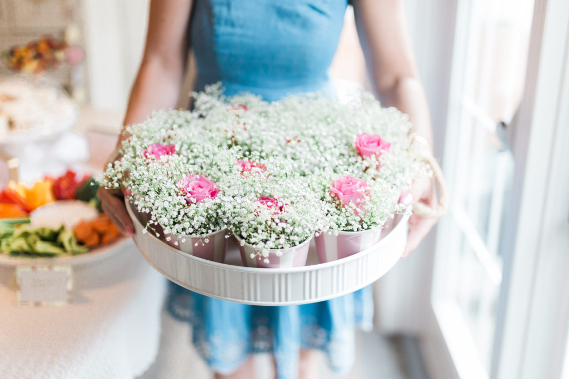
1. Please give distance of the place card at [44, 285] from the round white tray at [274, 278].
Around 48.7 centimeters.
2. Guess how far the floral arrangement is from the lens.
103.2 centimeters.
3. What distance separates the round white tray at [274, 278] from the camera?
It's 99.1 centimeters away.
